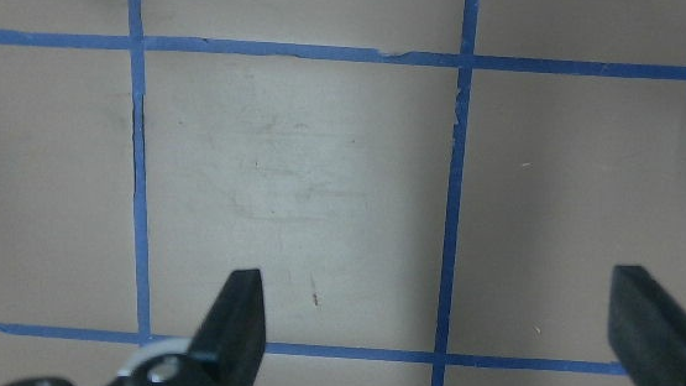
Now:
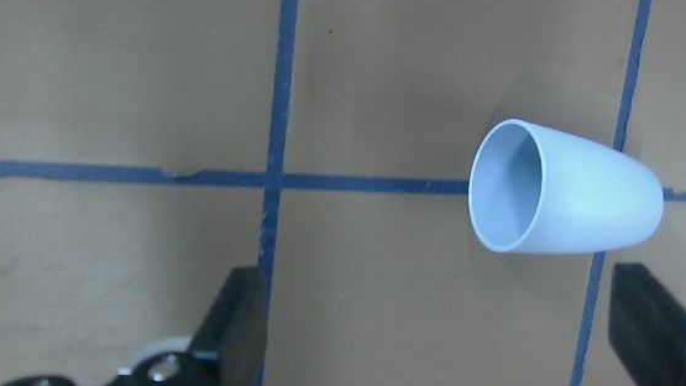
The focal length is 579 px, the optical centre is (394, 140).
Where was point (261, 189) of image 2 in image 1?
[456, 68]
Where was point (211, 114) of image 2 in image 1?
[417, 4]
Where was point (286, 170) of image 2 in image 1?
[476, 52]
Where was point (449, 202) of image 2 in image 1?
[625, 84]
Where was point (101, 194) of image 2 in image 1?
[335, 70]
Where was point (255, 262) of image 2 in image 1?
[451, 130]
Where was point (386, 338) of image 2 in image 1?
[563, 207]
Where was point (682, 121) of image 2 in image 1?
out of view
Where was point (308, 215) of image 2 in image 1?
[495, 92]
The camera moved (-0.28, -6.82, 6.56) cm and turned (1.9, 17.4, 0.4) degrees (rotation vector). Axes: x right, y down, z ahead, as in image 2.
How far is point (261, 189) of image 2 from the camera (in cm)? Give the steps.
In image 1: (456, 68)
Lens distortion: small
Corrected for the turn = (456, 68) rotated by (-1.9, -17.4, -0.4) degrees = (278, 87)
Disparity in y = 87 - 189 = -102 px
Pixels from centre = 87 - 140 = -53 px
Depth = (focal length × move down - pixels from centre × move ahead) / disparity = (579 × (-6.82) - (-53) × 6.56) / (-102) = (-3948.78 - (-347.68)) / (-102) = -3601.1 / (-102) = 35.3 cm
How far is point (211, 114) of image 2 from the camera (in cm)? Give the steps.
In image 1: (417, 4)
Lens distortion: small
Corrected for the turn = (417, 4) rotated by (-1.9, -17.4, -0.4) degrees = (237, 20)
Disparity in y = 20 - 114 = -94 px
Pixels from centre = 20 - 140 = -120 px
Depth = (focal length × move down - pixels from centre × move ahead) / disparity = (579 × (-6.82) - (-120) × 6.56) / (-94) = (-3948.78 - (-787.2)) / (-94) = -3161.58 / (-94) = 33.6 cm
